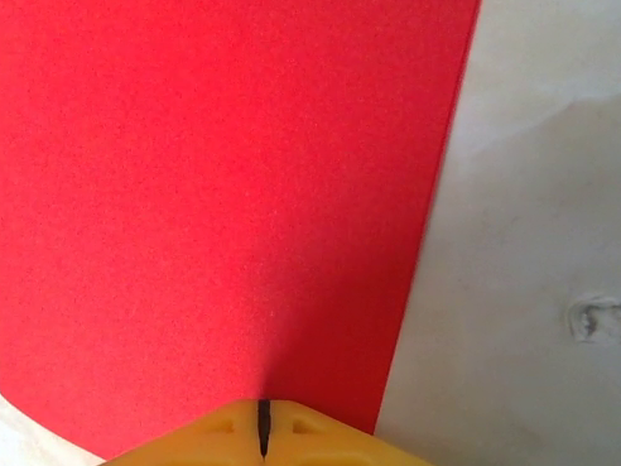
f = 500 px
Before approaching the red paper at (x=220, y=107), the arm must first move 8 millimeters to the left and 56 millimeters up.
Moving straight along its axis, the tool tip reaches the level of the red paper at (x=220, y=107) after 16 millimeters.
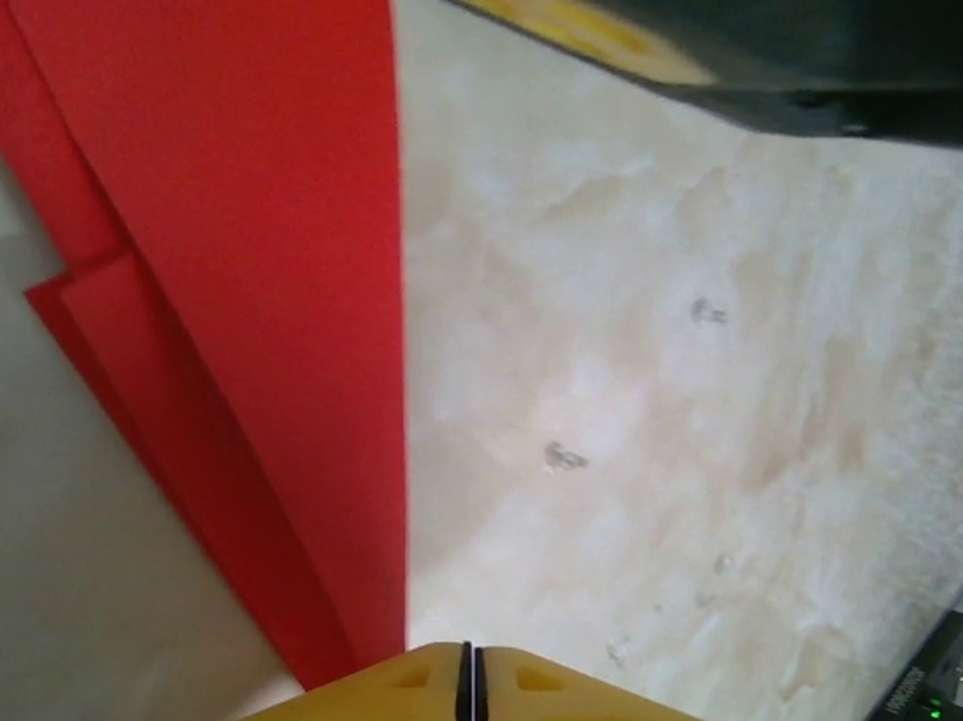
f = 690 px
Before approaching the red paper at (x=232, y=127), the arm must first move 26 millimeters to the left and 69 millimeters up.
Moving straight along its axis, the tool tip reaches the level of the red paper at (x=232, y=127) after 11 millimeters.
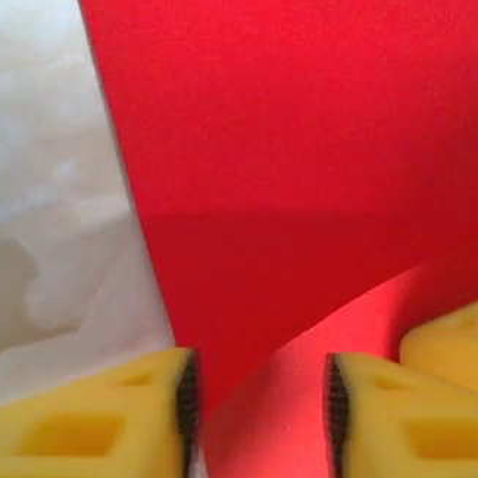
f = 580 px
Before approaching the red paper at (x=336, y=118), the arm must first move 18 millimeters to the right and 20 millimeters up.
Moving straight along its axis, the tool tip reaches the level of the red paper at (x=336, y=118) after 66 millimeters.
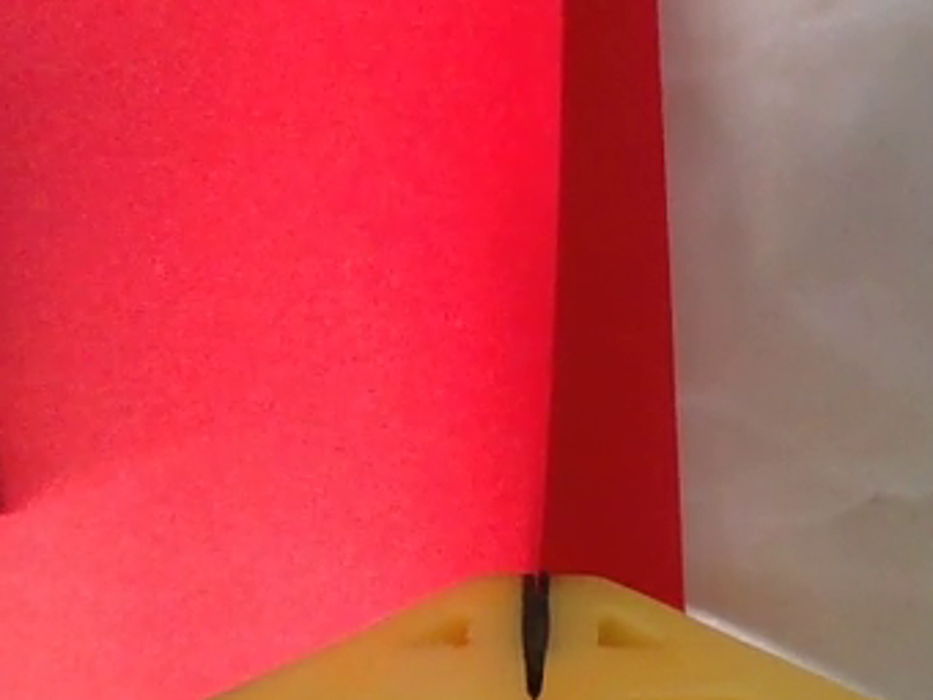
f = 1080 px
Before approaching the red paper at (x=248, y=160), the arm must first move 27 millimeters to the left and 34 millimeters up.
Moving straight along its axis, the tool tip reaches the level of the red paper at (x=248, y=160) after 24 millimeters.
